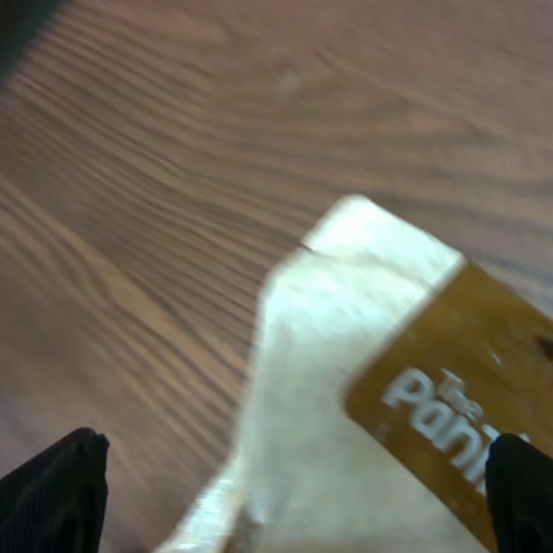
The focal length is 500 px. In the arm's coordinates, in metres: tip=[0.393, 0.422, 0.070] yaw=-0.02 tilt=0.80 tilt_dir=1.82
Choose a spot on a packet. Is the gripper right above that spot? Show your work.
Packet: pixel (383, 484)
Spot straight below the gripper: (367, 455)
Offset right in the picture ≈ 0.004 m
Offset up in the picture ≈ -0.009 m
Picture right, in the arm's axes = (cos(yaw), sin(yaw)) = (cos(-0.02), sin(-0.02)) = (1.000, -0.020)
Picture up, in the arm's axes = (-sin(yaw), cos(yaw)) = (0.020, 1.000)
Move = offset right × picture right + offset up × picture up = 0.004 × (1.000, -0.020) + (-0.009) × (0.020, 1.000) = (0.004, -0.009) m
Goal = tip + move = (0.393, 0.422) + (0.004, -0.009) = (0.397, 0.413) m
Length of the move = √(0.004² + (-0.009)²) = 0.010 m
Lined up (within 0.02 m)? 0.010 < 0.02, so yes
